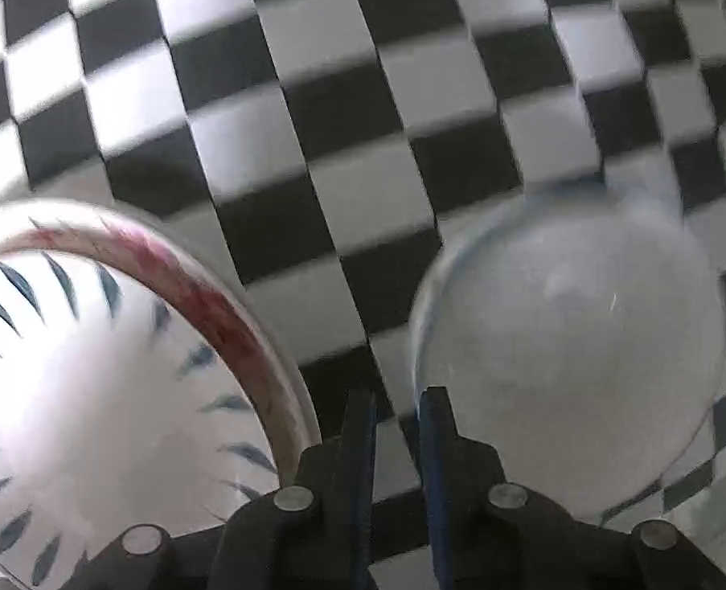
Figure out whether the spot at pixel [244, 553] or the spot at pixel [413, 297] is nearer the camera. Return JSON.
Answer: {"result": "spot at pixel [244, 553]"}
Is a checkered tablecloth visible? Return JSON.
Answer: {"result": true}
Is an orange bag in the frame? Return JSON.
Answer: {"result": false}
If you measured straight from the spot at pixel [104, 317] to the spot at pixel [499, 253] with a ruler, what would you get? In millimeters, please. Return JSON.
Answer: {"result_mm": 171}
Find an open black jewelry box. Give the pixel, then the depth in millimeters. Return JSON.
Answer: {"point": null, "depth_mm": null}
